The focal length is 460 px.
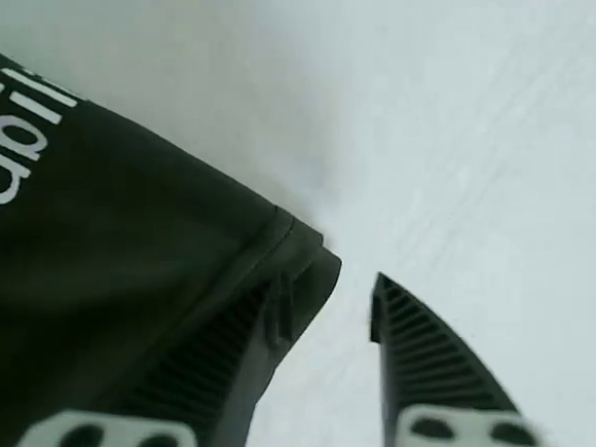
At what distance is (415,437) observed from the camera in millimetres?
73

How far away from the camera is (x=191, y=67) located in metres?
0.138

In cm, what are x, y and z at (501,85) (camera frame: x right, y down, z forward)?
(6.6, -4.4, 14.7)

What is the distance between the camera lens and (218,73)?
5.46 inches

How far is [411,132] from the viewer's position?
14.8 centimetres

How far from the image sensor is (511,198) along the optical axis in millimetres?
157

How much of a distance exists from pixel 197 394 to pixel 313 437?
0.338ft

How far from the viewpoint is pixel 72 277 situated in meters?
0.135

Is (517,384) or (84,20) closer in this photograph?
(84,20)

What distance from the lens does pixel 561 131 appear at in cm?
15.3

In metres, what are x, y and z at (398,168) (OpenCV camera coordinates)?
(0.033, -0.018, 0.150)

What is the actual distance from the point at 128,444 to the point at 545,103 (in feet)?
0.496

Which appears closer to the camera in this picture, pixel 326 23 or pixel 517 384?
pixel 326 23

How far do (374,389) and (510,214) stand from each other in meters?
0.081

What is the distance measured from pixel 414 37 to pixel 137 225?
10.0 centimetres

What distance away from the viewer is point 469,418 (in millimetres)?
77
